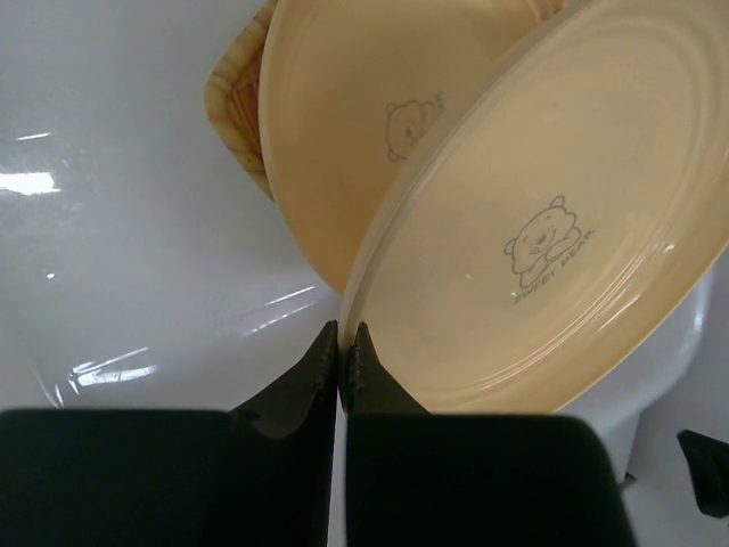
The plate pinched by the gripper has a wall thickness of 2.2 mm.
Input: Identify whichever of the point at (52, 352) and the point at (693, 421) lies farther from the camera.
Output: The point at (693, 421)
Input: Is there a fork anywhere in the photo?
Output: No, there is no fork in the photo.
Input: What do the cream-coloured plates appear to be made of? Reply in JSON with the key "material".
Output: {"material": "plastic"}
Input: What's the distance from my viewpoint to the tan woven-textured plate at (234, 114), in centimetres?
Output: Roughly 19.0 centimeters
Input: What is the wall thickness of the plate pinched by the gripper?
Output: The plate's wall thickness is 2.2 mm.
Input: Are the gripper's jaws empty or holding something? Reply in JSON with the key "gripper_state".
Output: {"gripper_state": "holding something"}
Input: Which one is closer up, the point at (365, 78) or the point at (130, 516)?
Output: The point at (130, 516)
